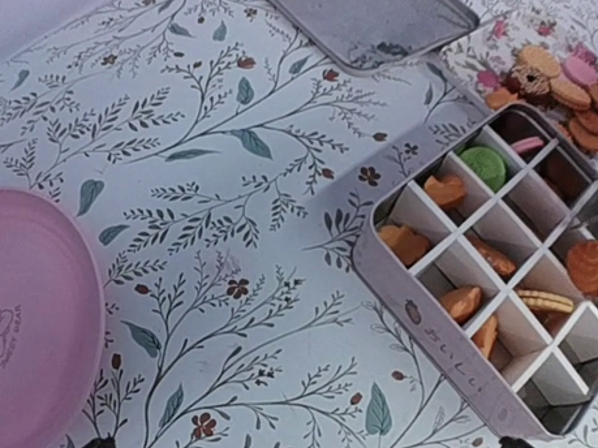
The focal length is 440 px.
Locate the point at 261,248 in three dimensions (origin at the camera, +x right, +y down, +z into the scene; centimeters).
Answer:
(-2.5, 1.6, 29.7)

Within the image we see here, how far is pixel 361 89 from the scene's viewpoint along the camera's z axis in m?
0.366

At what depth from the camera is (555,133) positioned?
0.296 meters

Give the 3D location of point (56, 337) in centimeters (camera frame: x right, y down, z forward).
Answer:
(-15.9, 7.3, 25.5)

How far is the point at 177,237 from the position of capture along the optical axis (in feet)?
0.971

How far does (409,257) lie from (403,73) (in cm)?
19.2

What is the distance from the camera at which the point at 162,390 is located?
25.1cm

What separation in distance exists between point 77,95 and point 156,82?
7.3cm

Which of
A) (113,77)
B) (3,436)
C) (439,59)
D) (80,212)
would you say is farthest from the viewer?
(439,59)

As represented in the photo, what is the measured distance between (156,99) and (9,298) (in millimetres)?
195

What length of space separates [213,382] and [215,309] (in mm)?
47

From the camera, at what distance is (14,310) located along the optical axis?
25.9 centimetres

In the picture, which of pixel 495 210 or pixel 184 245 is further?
pixel 184 245

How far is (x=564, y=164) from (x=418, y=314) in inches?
6.93

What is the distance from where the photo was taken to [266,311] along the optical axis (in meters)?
0.278

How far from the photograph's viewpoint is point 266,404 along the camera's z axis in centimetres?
25.3

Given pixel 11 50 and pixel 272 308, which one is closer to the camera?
pixel 272 308

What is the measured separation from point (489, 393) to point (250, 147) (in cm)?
23.7

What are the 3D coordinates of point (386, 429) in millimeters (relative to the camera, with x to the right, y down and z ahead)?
(54, 126, 250)

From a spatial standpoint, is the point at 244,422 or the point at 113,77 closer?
the point at 244,422

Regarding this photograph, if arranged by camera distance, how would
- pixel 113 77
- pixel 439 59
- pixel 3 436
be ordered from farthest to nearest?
pixel 439 59, pixel 113 77, pixel 3 436

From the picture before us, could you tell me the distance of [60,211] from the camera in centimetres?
26.8

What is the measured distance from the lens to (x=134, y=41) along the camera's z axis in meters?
0.377
